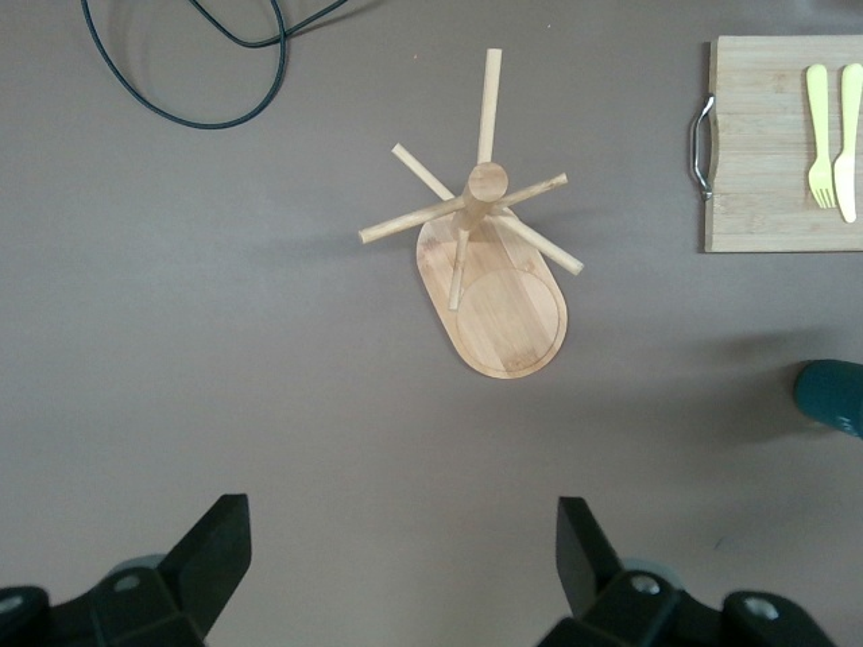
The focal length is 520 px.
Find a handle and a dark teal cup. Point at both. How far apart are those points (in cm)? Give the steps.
Handle: at (711, 97), depth: about 58.5 cm
Dark teal cup: at (828, 390), depth: about 56.5 cm
Gap in the image plane: about 34.9 cm
Depth gap = 58.5 - 56.5 = 2.0 cm
Total distance = sqrt(gap in the image plane^2 + depth gap^2) = sqrt(34.9^2 + 2.0^2) = 35.0 cm
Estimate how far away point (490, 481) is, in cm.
63.0
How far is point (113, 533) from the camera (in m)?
0.625
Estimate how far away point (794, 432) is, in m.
0.634
